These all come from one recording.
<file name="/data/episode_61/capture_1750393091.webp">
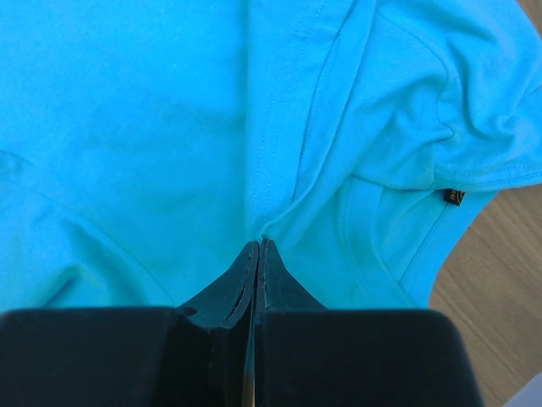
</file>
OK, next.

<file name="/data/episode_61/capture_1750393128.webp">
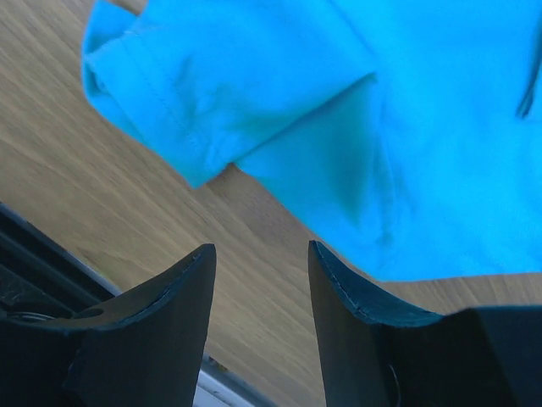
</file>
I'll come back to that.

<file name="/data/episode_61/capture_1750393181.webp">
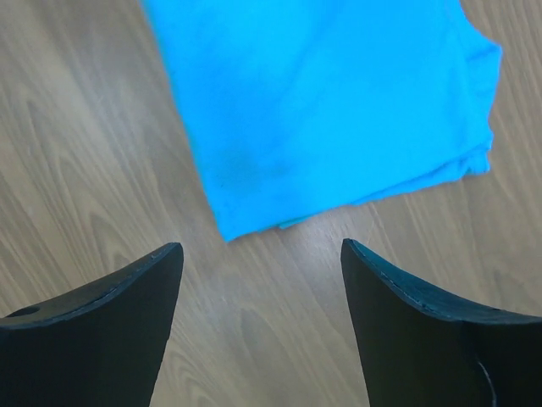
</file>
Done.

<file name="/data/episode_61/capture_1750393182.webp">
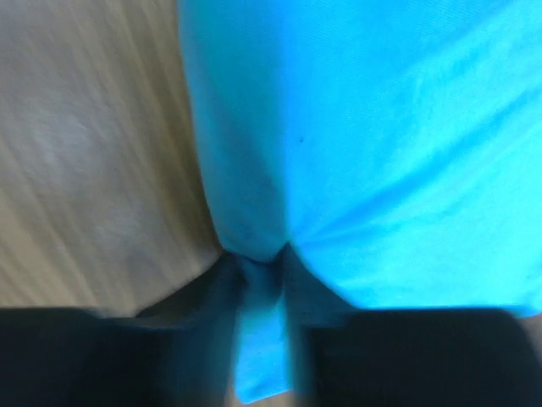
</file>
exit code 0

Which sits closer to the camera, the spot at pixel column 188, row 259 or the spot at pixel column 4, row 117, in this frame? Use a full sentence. Of the spot at pixel column 4, row 117 and the spot at pixel column 188, row 259, the one nearer the lens is the spot at pixel column 4, row 117.
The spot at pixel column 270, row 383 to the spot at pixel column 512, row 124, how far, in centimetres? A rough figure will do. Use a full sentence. The vector from the spot at pixel column 270, row 383 to the spot at pixel column 512, row 124 has a length of 17 centimetres.
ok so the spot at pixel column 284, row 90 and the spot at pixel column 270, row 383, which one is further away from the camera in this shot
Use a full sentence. Of the spot at pixel column 284, row 90 and the spot at pixel column 270, row 383, the one farther from the camera is the spot at pixel column 270, row 383.
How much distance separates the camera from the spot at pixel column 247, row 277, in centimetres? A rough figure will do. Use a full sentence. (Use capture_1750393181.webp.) The spot at pixel column 247, row 277 sits 26 centimetres from the camera.
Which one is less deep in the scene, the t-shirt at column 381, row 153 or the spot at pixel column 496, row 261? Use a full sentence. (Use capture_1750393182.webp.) Depth-wise, of the t-shirt at column 381, row 153 and the spot at pixel column 496, row 261, the nearer is the t-shirt at column 381, row 153.
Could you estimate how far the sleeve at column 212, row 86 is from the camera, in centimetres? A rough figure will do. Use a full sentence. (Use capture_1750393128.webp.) Relative to the camera, the sleeve at column 212, row 86 sits at a depth of 13 centimetres.
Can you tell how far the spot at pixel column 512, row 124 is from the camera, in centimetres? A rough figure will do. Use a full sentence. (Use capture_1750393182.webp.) The distance between the lens and the spot at pixel column 512, row 124 is 14 centimetres.
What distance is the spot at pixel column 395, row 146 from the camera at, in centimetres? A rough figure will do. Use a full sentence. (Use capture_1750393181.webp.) Relative to the camera, the spot at pixel column 395, row 146 sits at a depth of 24 centimetres.
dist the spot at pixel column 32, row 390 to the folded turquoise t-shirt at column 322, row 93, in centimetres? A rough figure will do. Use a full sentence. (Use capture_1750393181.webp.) The distance from the spot at pixel column 32, row 390 to the folded turquoise t-shirt at column 322, row 93 is 22 centimetres.
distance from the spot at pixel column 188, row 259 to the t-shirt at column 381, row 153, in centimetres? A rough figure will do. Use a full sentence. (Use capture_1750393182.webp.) The 3D distance between the spot at pixel column 188, row 259 and the t-shirt at column 381, row 153 comes to 9 centimetres.
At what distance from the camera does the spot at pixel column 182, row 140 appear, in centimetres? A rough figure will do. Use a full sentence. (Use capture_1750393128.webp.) The spot at pixel column 182, row 140 lies at roughly 13 centimetres from the camera.
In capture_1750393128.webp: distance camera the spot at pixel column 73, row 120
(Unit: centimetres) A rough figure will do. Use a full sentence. The spot at pixel column 73, row 120 is at a depth of 15 centimetres.
